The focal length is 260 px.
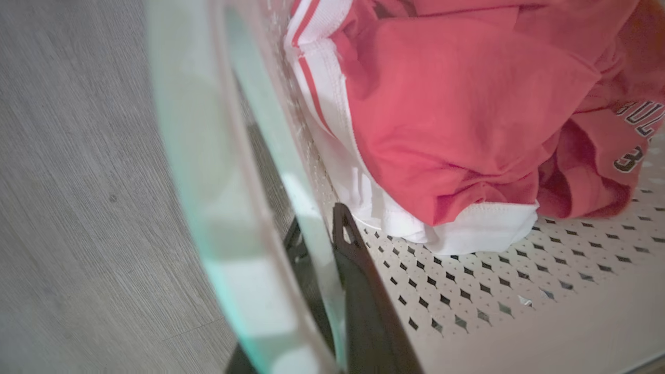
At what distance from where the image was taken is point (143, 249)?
35.9cm

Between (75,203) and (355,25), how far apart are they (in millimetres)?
428

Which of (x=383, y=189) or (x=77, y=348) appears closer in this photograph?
(x=383, y=189)

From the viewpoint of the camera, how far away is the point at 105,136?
32.0 cm

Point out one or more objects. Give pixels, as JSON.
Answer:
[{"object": "perforated wall", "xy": [493, 291]}]

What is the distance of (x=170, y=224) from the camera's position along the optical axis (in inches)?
13.96

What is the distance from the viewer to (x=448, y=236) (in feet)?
0.560

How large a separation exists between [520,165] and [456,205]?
5.0 centimetres

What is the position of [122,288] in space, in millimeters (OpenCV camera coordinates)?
(-314, 162, 369)

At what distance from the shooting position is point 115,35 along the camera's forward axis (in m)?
0.295

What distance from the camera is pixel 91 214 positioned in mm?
338

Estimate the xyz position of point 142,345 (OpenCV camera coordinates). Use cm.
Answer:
(-30.8, 27.0, 39.8)

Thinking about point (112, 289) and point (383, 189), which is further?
point (112, 289)

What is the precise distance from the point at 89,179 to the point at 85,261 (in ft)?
0.407

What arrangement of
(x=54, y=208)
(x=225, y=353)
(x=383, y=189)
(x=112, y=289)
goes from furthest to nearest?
(x=225, y=353), (x=112, y=289), (x=54, y=208), (x=383, y=189)

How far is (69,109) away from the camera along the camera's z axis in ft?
1.005

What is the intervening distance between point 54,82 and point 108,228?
0.199 metres

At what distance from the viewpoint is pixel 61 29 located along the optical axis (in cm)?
28.5
